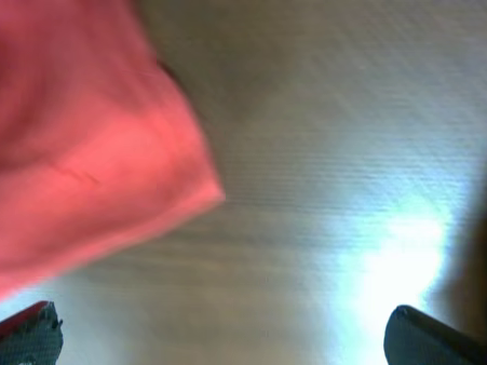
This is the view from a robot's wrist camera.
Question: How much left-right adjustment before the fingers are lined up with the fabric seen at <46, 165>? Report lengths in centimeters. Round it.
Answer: left by 8 centimeters

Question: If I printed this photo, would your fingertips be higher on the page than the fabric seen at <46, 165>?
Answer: no

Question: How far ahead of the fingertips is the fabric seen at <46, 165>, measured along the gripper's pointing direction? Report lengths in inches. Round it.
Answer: around 3 inches

